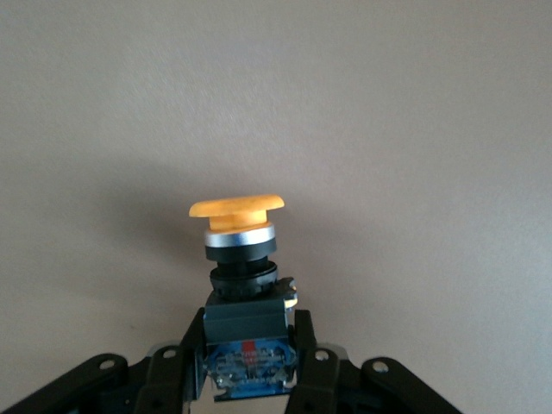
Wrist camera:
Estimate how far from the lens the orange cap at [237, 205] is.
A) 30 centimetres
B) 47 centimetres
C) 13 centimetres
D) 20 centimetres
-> C
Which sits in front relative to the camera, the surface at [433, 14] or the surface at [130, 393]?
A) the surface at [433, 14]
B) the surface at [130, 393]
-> B
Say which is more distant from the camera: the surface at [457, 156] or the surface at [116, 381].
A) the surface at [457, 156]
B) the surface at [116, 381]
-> A
